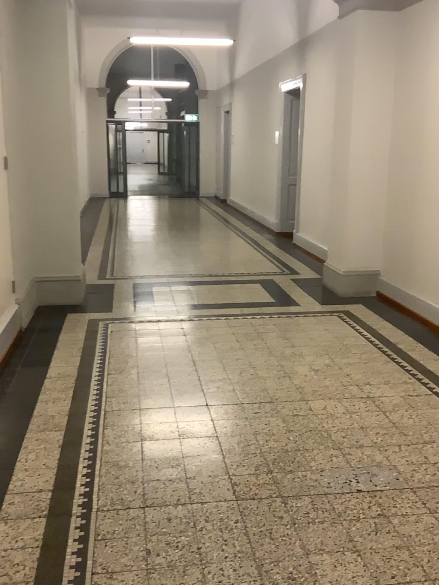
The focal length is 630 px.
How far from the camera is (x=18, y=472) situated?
2966 millimetres

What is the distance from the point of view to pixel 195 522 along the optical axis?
8.54 feet

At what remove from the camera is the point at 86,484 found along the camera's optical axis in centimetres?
288

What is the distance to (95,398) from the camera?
12.4 feet

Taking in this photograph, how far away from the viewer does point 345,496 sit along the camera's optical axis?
281 cm

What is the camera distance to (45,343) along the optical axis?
15.4 ft

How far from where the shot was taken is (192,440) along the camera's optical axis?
10.9 ft

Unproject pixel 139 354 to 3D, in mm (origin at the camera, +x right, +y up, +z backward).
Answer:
(-576, -447, -4519)

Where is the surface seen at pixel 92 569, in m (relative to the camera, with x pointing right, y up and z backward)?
(-0.46, -1.01, -2.33)

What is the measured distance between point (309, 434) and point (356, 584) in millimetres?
1163

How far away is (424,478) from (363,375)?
4.28 ft

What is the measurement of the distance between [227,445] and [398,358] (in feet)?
6.01

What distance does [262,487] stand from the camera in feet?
9.42

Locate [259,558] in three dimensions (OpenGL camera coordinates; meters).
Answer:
(0.15, -0.99, -2.39)

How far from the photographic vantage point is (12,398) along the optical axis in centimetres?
375
